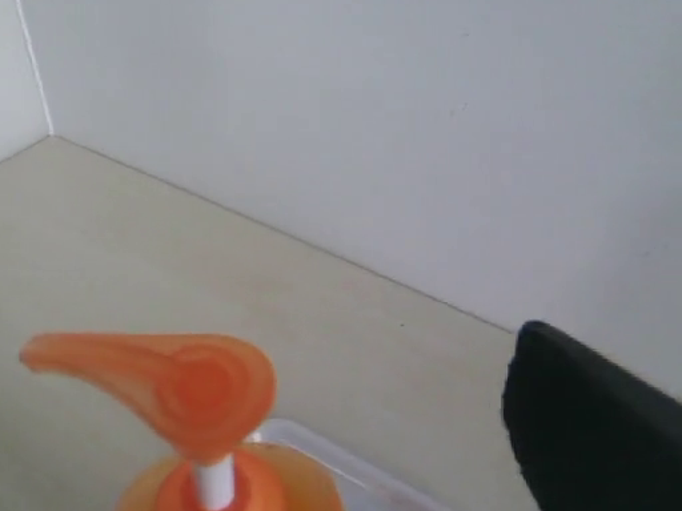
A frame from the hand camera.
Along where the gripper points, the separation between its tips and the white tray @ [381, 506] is 203 mm.
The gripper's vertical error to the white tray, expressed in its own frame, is 245 mm down.
